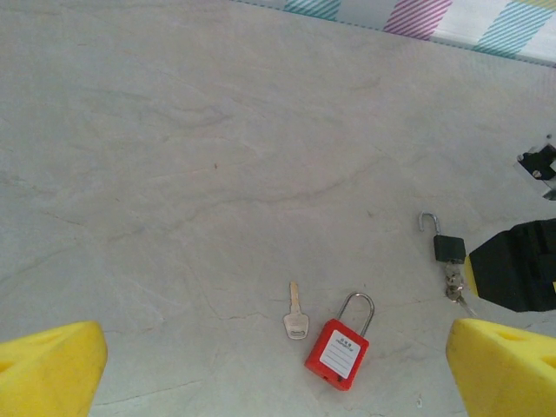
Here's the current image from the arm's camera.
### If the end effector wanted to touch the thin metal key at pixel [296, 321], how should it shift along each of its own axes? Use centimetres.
You'd move 2.1 cm to the right, 15.7 cm down and 16.7 cm forward.

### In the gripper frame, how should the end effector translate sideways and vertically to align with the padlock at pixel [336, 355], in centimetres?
To center the padlock at pixel [336, 355] on the tool axis, the gripper moves 5.3 cm to the right and 16.4 cm down.

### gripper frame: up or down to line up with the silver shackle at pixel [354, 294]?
For pointing at the silver shackle at pixel [354, 294], the required vertical shift in the end effector's frame is down.

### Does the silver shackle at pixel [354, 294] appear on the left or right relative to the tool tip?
Going by the photo, right.

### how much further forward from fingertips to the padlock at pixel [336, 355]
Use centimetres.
Roughly 13.5 cm.

